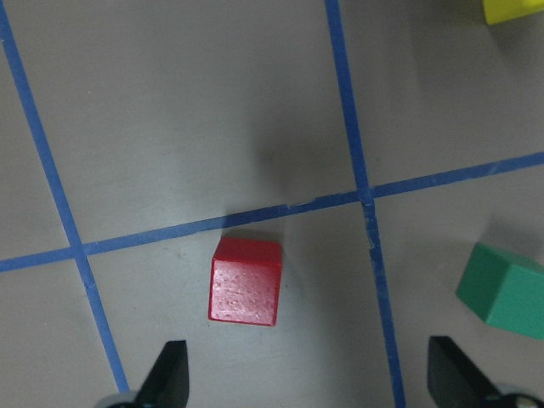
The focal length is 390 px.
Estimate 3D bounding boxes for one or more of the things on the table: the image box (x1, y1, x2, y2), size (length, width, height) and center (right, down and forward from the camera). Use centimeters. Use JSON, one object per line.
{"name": "red block", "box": [208, 237, 282, 326], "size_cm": [5.0, 4.8, 5.3], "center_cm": [-1.9, 5.6, 30.0]}

